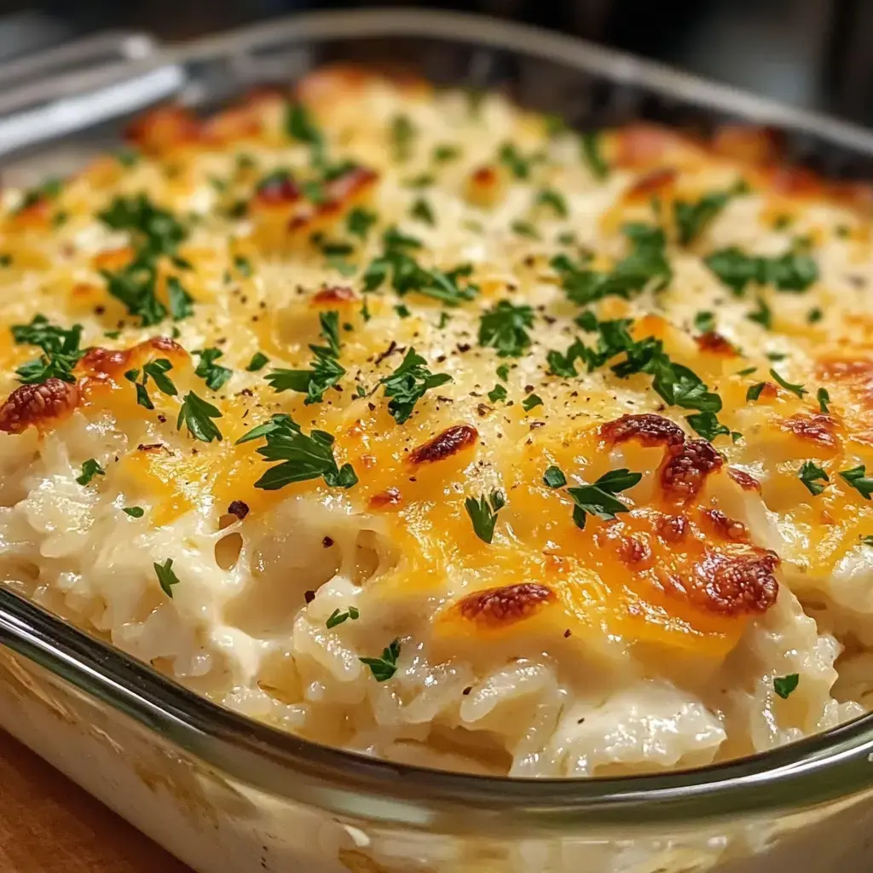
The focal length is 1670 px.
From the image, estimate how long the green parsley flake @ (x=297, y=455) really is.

roughly 0.020 metres

